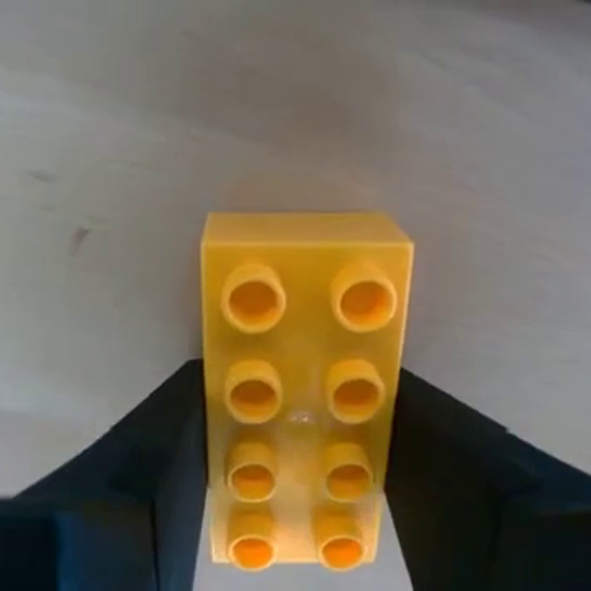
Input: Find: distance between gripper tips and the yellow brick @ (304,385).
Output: Around 0.03 meters.
